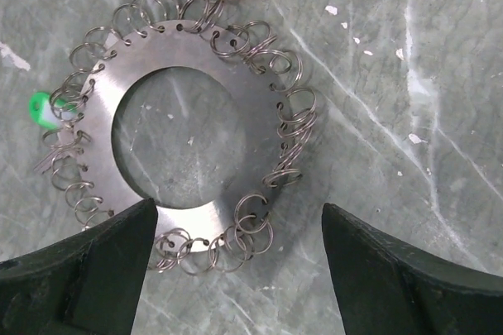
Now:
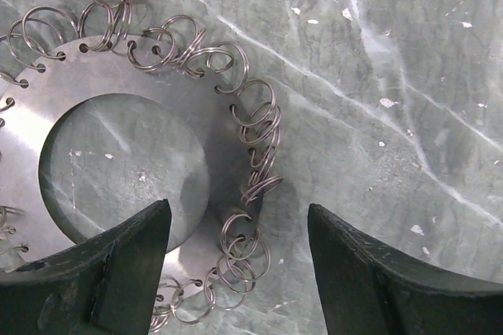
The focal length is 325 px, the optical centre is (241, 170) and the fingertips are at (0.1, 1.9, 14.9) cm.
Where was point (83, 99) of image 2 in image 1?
[166, 66]
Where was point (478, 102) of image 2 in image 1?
[502, 163]
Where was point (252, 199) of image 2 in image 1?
[272, 186]
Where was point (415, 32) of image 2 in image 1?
[458, 84]
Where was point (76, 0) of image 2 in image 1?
out of view
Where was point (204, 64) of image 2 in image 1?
[268, 63]
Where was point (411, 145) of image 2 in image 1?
[427, 183]
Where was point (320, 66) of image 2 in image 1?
[363, 91]
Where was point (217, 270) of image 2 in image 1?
[224, 237]
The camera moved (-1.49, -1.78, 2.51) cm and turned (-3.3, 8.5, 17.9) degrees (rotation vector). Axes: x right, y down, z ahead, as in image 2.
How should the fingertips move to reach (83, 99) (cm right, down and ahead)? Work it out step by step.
Same point in image 1: (166, 66)
Lens distortion: small
Corrected for the turn = (166, 66) rotated by (3.3, -8.5, -17.9) degrees = (78, 77)
Shift in y = 77 - 99 = -22 px
Pixels from centre = 77 - 170 = -93 px
Depth = (focal length · move down - pixels from centre · move ahead) / shift = (325 · (-1.78) - (-93) · 2.51) / (-22) = (-578.5 - (-233.43)) / (-22) = -345.07 / (-22) = 15.7 cm
Right of the camera = (x - centre x) · depth / focal length = (83 - 241) · 15.7 / 325 = -7.6 cm
Down from the camera = (y - centre y) · depth / focal length = (99 - 170) · 15.7 / 325 = -3.4 cm
Offset = (right, down, depth) - fingertips = (-7.6, -3.4, 15.7) - (0.1, 1.9, 14.9) = (-7.7, -5.3, 0.8) cm
Between the fingers? no
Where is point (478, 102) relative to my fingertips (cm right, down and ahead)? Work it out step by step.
Same point in image 1: (502, 163)
Lens distortion: small
Corrected for the turn = (502, 163) rotated by (3.3, -8.5, -17.9) degrees = (417, 80)
Shift in x = 417 - 478 = -61 px
Pixels from centre = 417 - 241 = 176 px
Depth = (focal length · move right - pixels from centre · move ahead) / shift = (325 · (-1.49) - 176 · 2.51) / (-61) = (-484.25 - 441.76) / (-61) = -926.01 / (-61) = 15.2 cm
Right of the camera = (x - centre x) · depth / focal length = (478 - 241) · 15.2 / 325 = 11.1 cm
Down from the camera = (y - centre y) · depth / focal length = (102 - 170) · 15.2 / 325 = -3.2 cm
Offset = (right, down, depth) - fingertips = (11.1, -3.2, 15.2) - (0.1, 1.9, 14.9) = (11.0, -5.1, 0.3) cm
Between the fingers? no
